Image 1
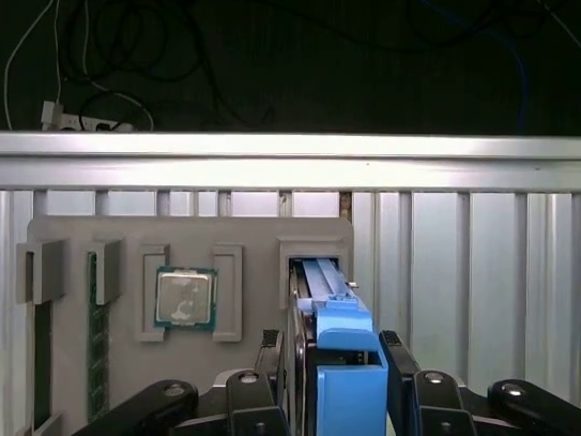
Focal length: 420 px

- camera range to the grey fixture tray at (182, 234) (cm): 27
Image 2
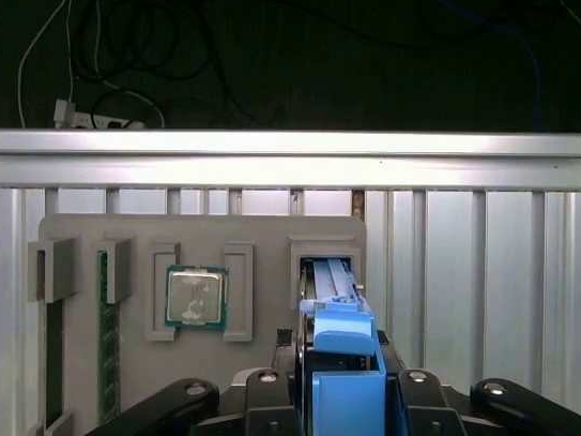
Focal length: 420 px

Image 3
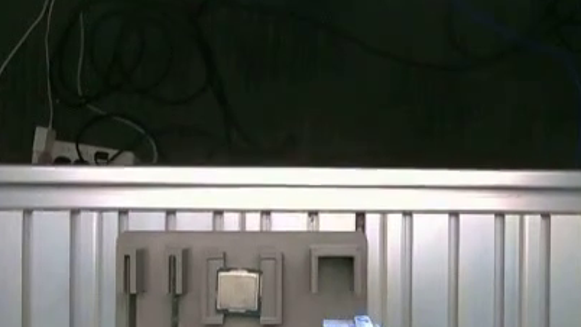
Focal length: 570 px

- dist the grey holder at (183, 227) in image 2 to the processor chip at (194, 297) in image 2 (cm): 4
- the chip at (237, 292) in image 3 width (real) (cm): 3
